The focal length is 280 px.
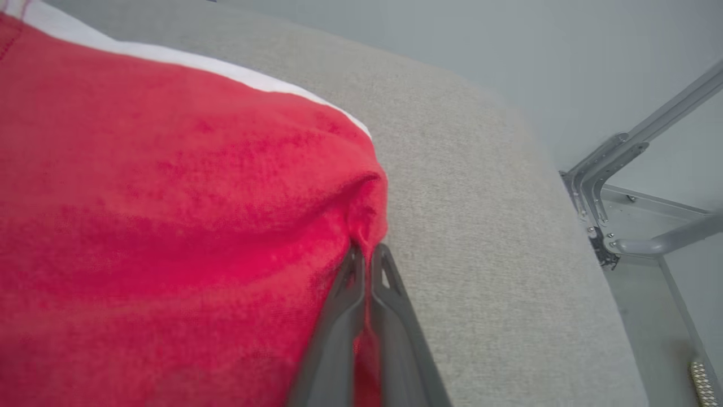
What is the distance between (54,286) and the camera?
99 mm

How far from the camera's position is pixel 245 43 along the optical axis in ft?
0.67

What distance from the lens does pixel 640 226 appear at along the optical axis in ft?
2.67

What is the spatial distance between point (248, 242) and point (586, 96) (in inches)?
29.63

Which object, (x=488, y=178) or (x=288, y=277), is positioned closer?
(x=288, y=277)

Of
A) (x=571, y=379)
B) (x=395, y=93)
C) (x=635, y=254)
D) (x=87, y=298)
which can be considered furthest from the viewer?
(x=635, y=254)

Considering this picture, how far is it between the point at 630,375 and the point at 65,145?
0.31 meters

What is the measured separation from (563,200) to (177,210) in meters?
0.26

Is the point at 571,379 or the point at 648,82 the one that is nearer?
the point at 571,379

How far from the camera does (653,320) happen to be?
0.69m

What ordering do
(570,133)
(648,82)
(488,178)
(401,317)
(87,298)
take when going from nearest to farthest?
(401,317), (87,298), (488,178), (648,82), (570,133)

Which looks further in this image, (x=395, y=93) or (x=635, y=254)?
(x=635, y=254)

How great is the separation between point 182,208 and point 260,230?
33mm

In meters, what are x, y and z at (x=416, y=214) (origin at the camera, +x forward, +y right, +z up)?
(0.159, 0.032, 0.007)

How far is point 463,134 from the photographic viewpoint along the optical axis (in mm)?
216

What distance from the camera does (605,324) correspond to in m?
0.16

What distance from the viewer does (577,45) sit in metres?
0.50

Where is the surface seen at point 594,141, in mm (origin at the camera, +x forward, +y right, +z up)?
(655, 563, 207)

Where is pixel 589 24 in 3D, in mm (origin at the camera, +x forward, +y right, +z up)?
(469, 405, 359)

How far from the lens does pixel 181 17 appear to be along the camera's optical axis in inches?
7.94

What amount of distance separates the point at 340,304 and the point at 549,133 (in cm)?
77.1

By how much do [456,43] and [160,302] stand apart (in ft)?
2.02

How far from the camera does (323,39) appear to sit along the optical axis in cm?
24.3
